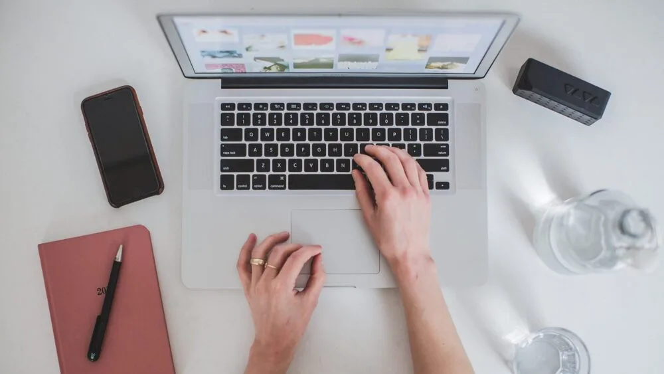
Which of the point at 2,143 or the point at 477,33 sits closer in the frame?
the point at 477,33

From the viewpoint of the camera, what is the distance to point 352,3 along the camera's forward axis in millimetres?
792

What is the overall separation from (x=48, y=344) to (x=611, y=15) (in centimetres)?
103

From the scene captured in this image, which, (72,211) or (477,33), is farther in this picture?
(72,211)

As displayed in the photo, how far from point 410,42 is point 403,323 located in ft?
1.37

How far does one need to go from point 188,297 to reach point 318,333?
0.21 metres

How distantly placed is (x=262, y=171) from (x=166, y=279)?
226 millimetres

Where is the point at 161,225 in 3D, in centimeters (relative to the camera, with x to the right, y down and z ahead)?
(-27, 6, 77)

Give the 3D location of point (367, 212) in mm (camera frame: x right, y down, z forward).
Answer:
(53, 39, 737)

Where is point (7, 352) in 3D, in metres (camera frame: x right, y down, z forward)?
(-0.50, 0.25, 0.75)

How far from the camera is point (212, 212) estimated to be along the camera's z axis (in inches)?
29.3

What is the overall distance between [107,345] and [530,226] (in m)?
0.68

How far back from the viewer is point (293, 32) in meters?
0.64

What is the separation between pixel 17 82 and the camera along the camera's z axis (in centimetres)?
79

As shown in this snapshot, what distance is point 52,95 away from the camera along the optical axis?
79 centimetres

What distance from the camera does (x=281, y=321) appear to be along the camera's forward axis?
72cm

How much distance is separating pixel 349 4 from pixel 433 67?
0.59 ft

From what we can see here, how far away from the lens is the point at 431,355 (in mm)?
701

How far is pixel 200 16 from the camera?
61 cm

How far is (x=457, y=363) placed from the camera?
696 millimetres
